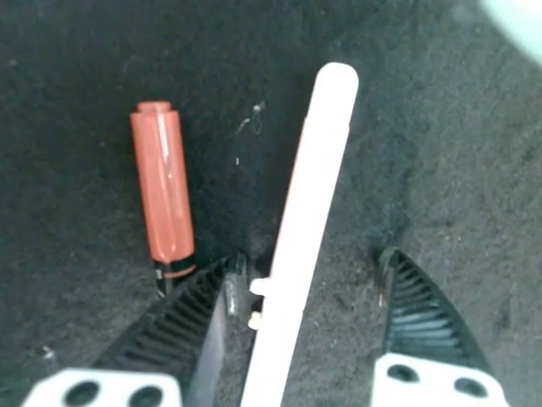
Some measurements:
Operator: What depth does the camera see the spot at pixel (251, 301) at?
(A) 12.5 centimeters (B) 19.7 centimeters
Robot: A
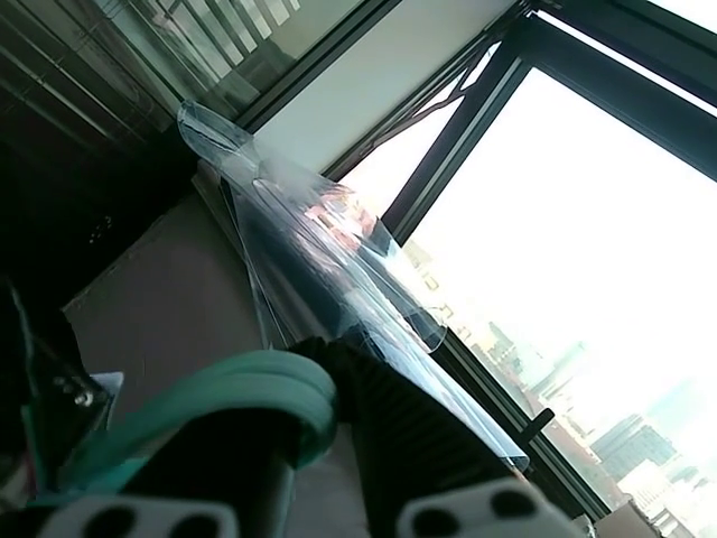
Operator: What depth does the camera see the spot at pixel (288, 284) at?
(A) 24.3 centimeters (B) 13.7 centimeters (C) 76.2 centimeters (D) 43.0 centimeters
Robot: D
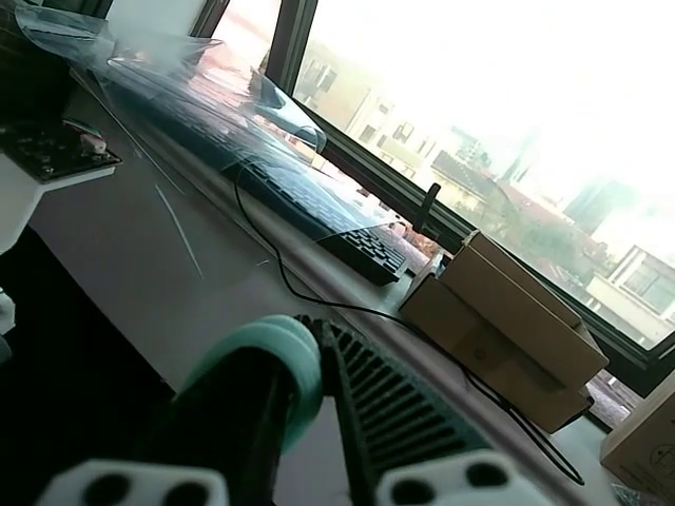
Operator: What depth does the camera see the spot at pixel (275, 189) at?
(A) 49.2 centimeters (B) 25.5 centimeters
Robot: A
